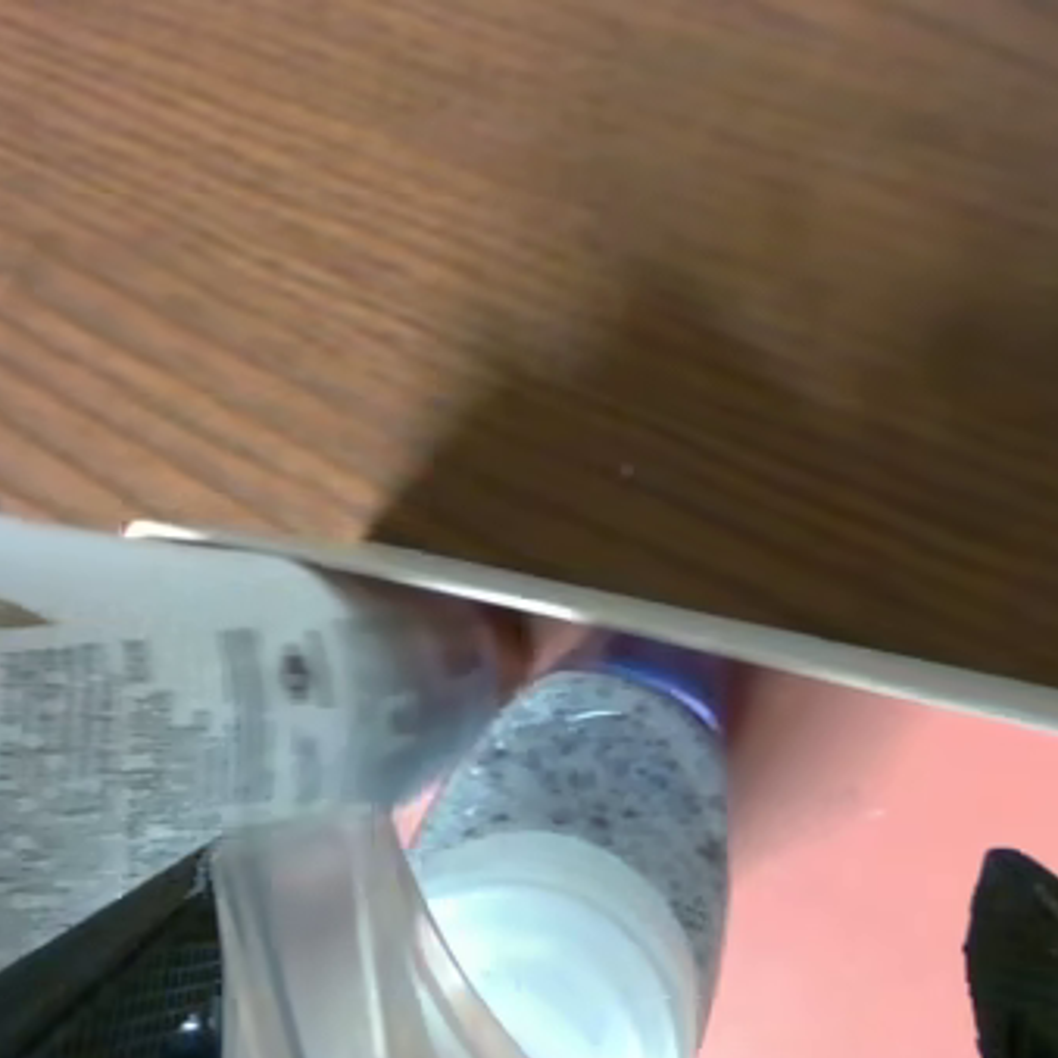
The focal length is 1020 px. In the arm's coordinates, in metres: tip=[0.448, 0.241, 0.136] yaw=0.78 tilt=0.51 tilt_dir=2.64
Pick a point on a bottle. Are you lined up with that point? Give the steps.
Bottle: at (582, 794)
Where the gripper would land: (660, 834)
Error right in the picture ~ -0.011 m
Error up in the picture ~ 0.004 m
Picture right, in the arm's axes = (cos(yaw), sin(yaw)) = (cos(0.78), sin(0.78)) = (0.711, 0.703)
Picture up, in the arm's axes = (-sin(yaw), cos(yaw)) = (-0.703, 0.711)
Move = error right * picture right + error up * picture up = -0.011 * (0.711, 0.703) + 0.004 * (-0.703, 0.711) = (-0.011, -0.005) m
Goal = tip + move = (0.448, 0.241) + (-0.011, -0.005) = (0.437, 0.236) m
Length of the move = sqrt((-0.011)**2 + (-0.005)**2) = 0.012 m
Lined up (within 0.02 m)? 0.012 < 0.02, so yes
